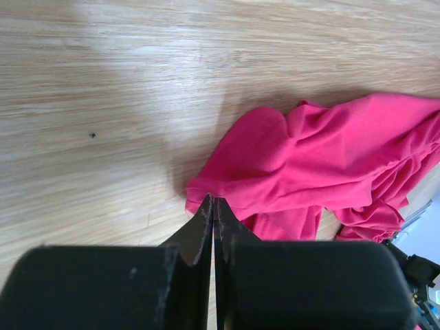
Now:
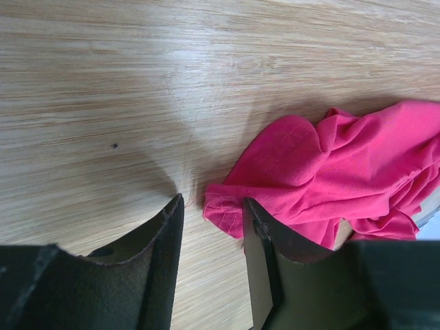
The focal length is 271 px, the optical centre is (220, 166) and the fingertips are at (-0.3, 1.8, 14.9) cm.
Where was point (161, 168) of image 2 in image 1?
[139, 158]
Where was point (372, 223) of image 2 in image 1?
[357, 214]
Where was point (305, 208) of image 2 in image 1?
[282, 195]
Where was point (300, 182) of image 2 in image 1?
[272, 168]
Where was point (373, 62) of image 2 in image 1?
[338, 56]
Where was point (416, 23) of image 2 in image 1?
[376, 19]
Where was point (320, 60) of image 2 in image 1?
[284, 54]
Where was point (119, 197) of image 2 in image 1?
[100, 186]
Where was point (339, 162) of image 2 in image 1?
[312, 150]
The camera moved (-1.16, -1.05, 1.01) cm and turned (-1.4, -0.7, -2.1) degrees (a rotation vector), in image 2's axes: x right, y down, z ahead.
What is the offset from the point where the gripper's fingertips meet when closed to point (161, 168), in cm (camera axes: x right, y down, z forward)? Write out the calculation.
In image 1: (139, 158)
Lens distortion: small
Without the rotation = (139, 158) rotated by (1.4, 0.7, 2.1) degrees = (143, 149)
Shift in y = 149 - 168 = -19 px
Pixels from centre = 149 - 166 = -17 px
Depth = (focal length * move down - pixels from centre * move ahead) / shift = (271 * (-1.05) - (-17) * 1.01) / (-19) = (-284.55 - (-17.17)) / (-19) = -267.38 / (-19) = 14.1 cm
Right of the camera = (x - centre x) * depth / focal length = (161 - 220) * 14.1 / 271 = -3.1 cm
Down from the camera = (y - centre y) * depth / focal length = (168 - 166) * 14.1 / 271 = 0.1 cm
Offset = (right, down, depth) - fingertips = (-3.1, 0.1, 14.1) - (-0.3, 1.8, 14.9) = (-2.8, -1.7, -0.8) cm
Is that point where the fingertips would close? maybe
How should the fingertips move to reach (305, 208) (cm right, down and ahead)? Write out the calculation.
In image 1: (282, 195)
Lens distortion: small
Without the rotation = (282, 195) rotated by (1.4, 0.7, 2.1) degrees = (284, 191)
Shift in x = 284 - 305 = -21 px
Pixels from centre = 284 - 220 = 64 px
Depth = (focal length * move right - pixels from centre * move ahead) / shift = (271 * (-1.16) - 64 * 1.01) / (-21) = (-314.36 - 64.64) / (-21) = -379 / (-21) = 18.0 cm
Right of the camera = (x - centre x) * depth / focal length = (305 - 220) * 18.0 / 271 = 5.6 cm
Down from the camera = (y - centre y) * depth / focal length = (208 - 166) * 18.0 / 271 = 2.8 cm
Offset = (right, down, depth) - fingertips = (5.6, 2.8, 18.0) - (-0.3, 1.8, 14.9) = (5.9, 1.0, 3.1) cm
Is that point where the fingertips would close? no
